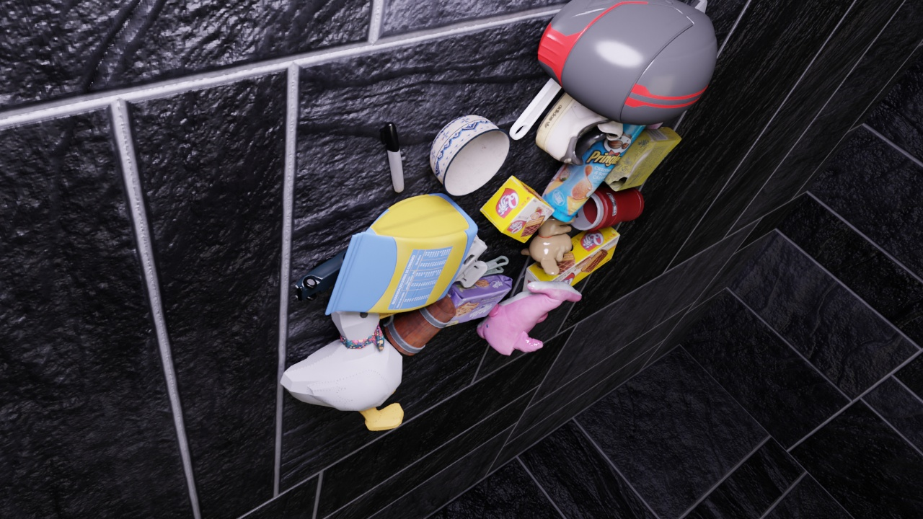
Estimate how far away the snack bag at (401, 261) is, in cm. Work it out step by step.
Edges: (326, 315), (475, 223)
Physical size ~ 25.5 cm
Apparent size = sqrt((475 - 326)**2 + (315 - 223)**2) = 175 px
Focal length ~ 660 px
Depth = focal length * physical size / apparent size = 660 * 25.5 / 175 = 96.2 cm
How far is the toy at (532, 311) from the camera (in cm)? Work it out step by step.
Edges: (564, 282), (501, 354)
Physical size ~ 20.6 cm
Apparent size = sqrt((564 - 501)**2 + (354 - 282)**2) = 96 px
Depth = focal length * physical size / apparent size = 660 * 20.6 / 96 = 141.6 cm
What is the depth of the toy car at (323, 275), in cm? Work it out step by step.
Edges: (295, 286), (345, 254)
Physical size ~ 8.6 cm
Apparent size = sqrt((345 - 295)**2 + (286 - 254)**2) = 59 px
Depth = focal length * physical size / apparent size = 660 * 8.6 / 59 = 96.2 cm
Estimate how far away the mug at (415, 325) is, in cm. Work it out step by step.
Edges: (389, 342), (456, 309)
Physical size ~ 13.3 cm
Apparent size = sqrt((456 - 389)**2 + (342 - 309)**2) = 75 px
Depth = focal length * physical size / apparent size = 660 * 13.3 / 75 = 117.0 cm
